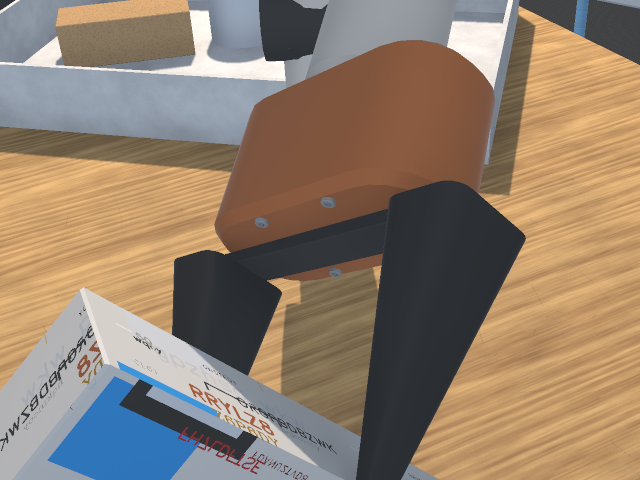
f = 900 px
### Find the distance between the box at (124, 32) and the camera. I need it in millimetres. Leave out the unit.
1090

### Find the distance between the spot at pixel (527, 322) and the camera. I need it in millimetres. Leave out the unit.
673

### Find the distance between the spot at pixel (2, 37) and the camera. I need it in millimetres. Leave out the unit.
1082

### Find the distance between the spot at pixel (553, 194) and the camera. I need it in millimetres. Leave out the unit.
817

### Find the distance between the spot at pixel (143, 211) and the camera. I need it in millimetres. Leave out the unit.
831

